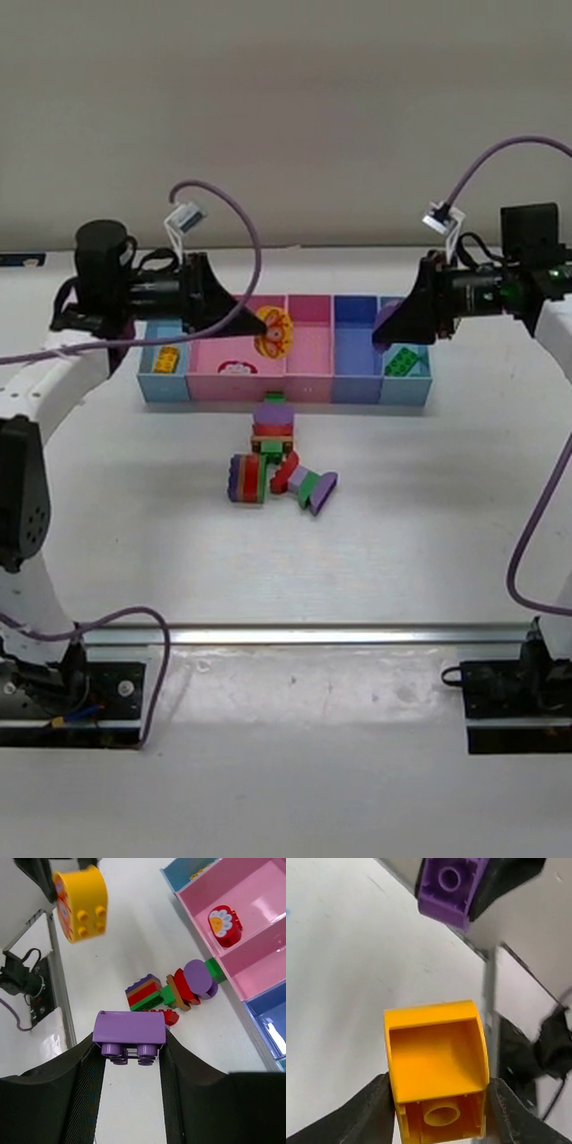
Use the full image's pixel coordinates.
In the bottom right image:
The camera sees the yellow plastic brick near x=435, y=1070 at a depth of 14 cm.
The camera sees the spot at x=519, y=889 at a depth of 81 cm.
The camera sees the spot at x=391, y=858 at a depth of 80 cm.
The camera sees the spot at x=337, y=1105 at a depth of 42 cm.
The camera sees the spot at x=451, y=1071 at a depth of 14 cm.
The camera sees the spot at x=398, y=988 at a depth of 59 cm.
